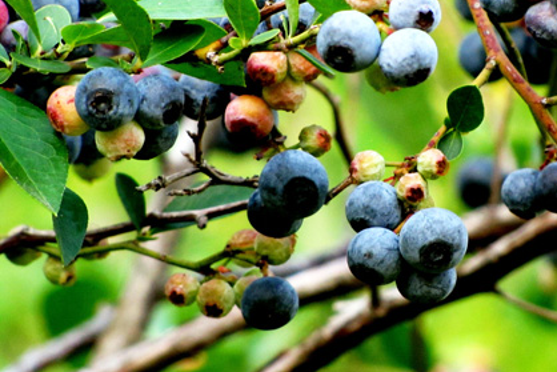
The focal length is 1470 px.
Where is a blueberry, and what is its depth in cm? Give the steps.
Position in the image: (293, 184)
Edge pixels: (261, 171), (324, 198)
Size in pixels = √((324 - 261)² + (198 - 171)²) = 69 px
Real size ≈ 1.3 cm
Depth = focal length · real size / size in pixels = 1470 · 1.3 / 69 = 27.7 cm
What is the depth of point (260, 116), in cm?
28.1
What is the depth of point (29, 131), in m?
0.276
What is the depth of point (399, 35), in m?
0.268
